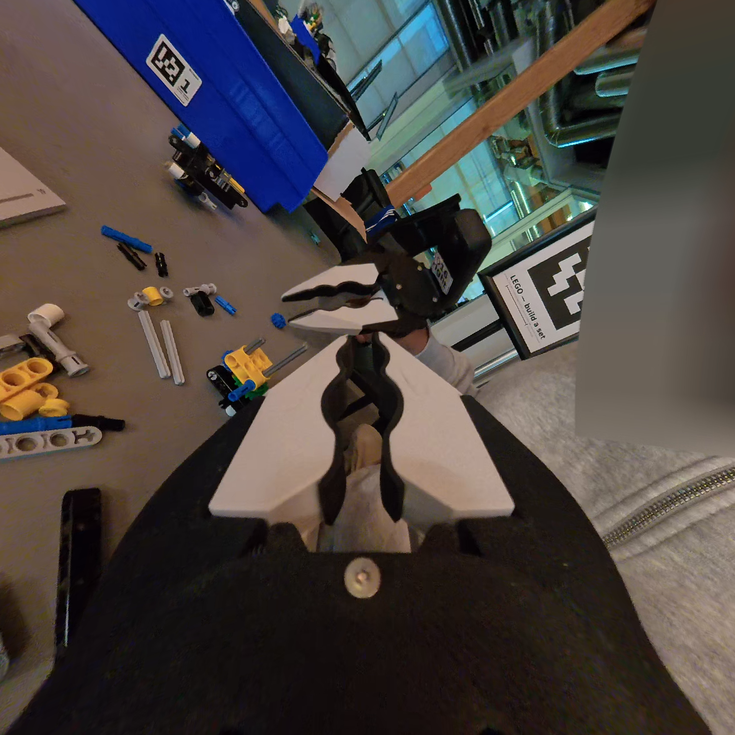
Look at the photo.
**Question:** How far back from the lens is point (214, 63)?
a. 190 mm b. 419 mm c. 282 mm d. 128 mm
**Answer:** c.

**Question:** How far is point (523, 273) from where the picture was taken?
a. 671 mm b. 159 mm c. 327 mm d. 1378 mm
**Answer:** a.

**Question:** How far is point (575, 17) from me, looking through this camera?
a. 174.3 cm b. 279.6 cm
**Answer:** b.

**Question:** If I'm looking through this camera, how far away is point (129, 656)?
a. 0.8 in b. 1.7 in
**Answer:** b.

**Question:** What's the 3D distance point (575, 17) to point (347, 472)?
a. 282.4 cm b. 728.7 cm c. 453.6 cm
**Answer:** c.

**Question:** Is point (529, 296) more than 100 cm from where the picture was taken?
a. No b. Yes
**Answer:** a.

